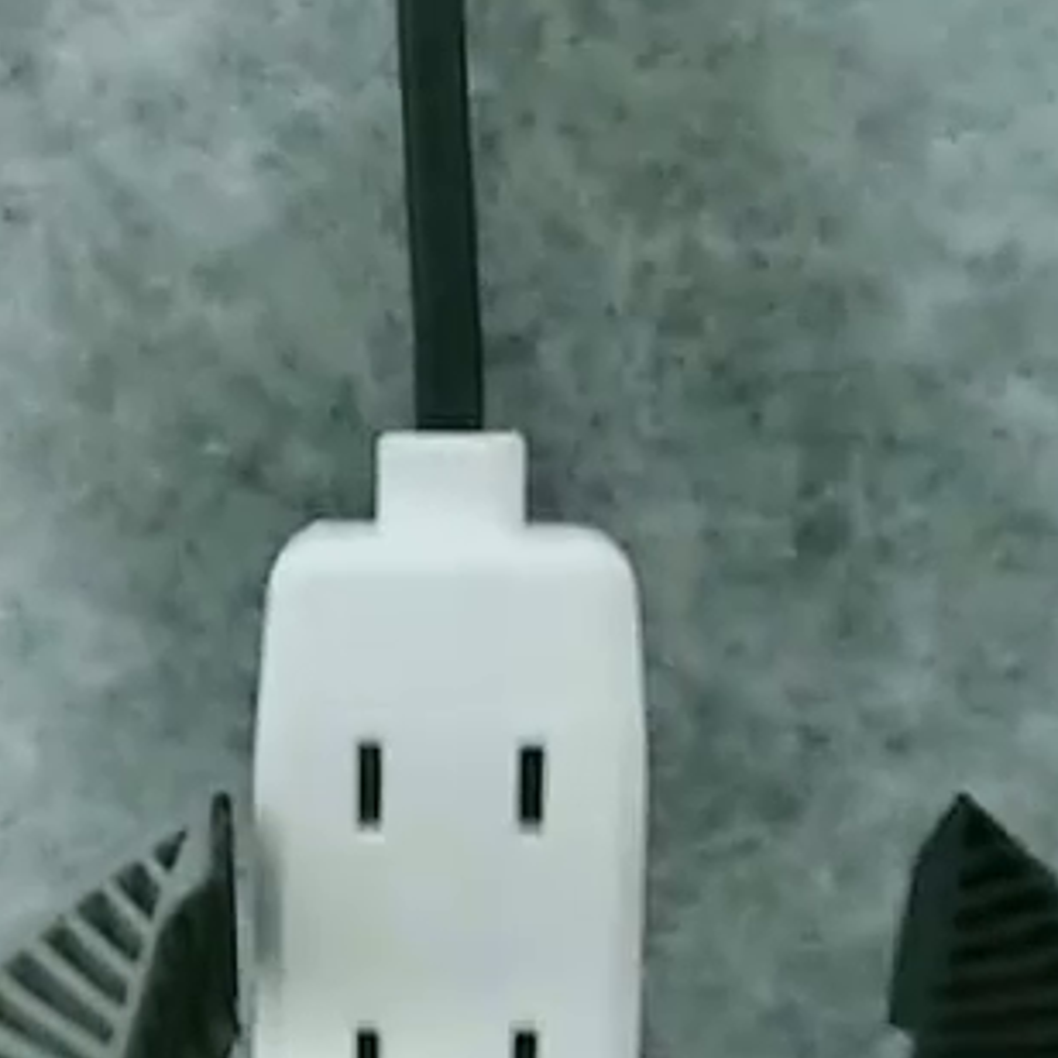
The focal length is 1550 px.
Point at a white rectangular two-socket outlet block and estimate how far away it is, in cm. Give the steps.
Position in the image: (451, 688)
Endpoints: (255, 803), (644, 803)
Span in pixels = 644 - 255 = 389 px
True span ≈ 2.8 cm
Distance from the camera = focal length × true span / span in pixels = 1550 × 2.8 / 389 = 11.2 cm
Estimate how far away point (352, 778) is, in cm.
11.0
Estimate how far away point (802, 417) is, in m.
0.133
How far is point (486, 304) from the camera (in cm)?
13.2
